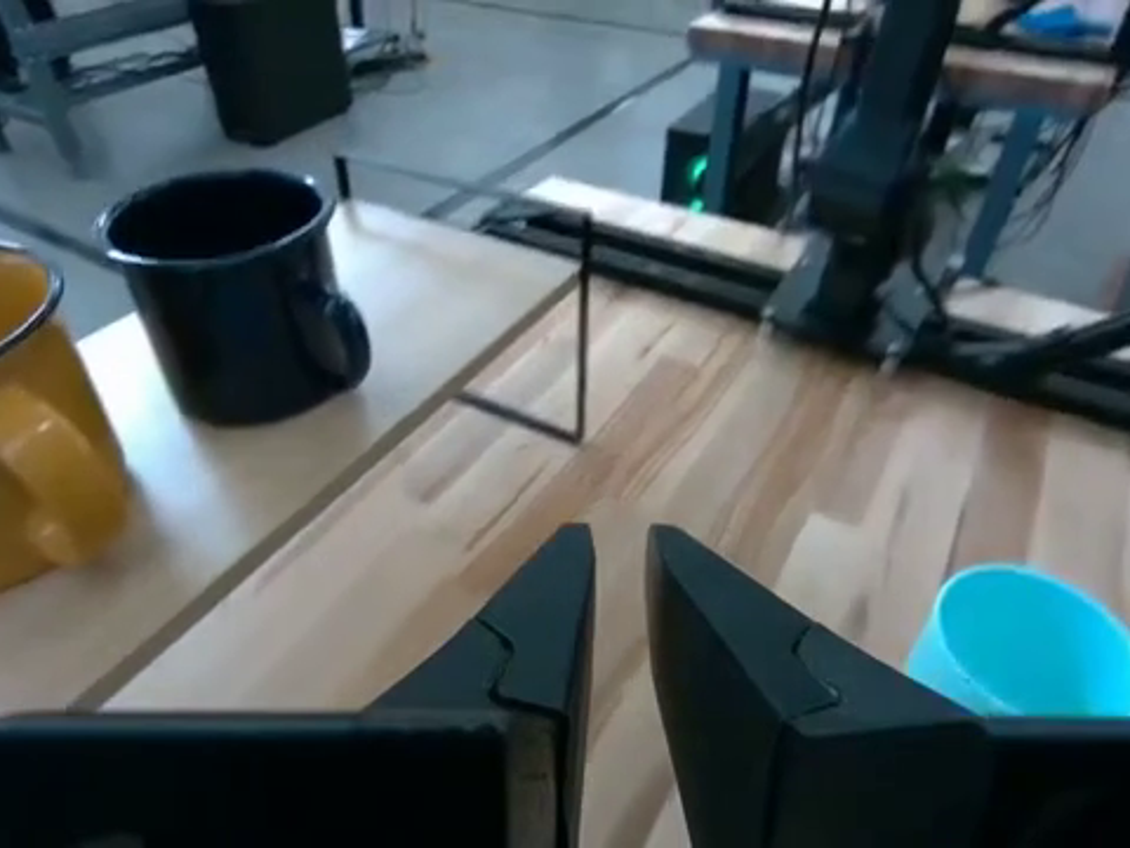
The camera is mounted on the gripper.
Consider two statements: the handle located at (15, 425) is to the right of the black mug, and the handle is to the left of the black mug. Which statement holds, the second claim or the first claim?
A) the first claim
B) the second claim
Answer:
B
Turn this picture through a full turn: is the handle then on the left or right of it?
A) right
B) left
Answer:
B
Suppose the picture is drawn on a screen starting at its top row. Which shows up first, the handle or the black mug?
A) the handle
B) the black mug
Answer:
B
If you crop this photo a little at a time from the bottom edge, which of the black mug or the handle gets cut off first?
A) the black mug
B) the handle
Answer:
B
